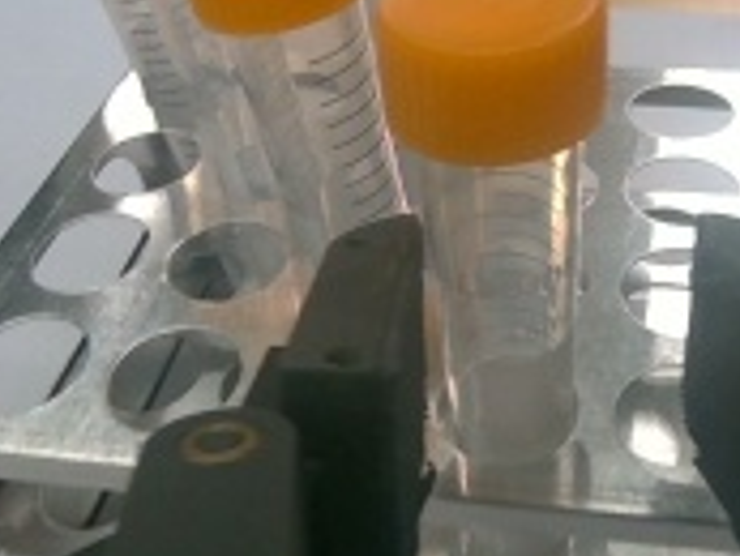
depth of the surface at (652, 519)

10.4 centimetres

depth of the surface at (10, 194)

29.5 centimetres

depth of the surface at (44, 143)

31.3 centimetres

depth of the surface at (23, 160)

30.6 centimetres

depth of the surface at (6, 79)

34.5 centimetres

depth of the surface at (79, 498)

15.7 centimetres

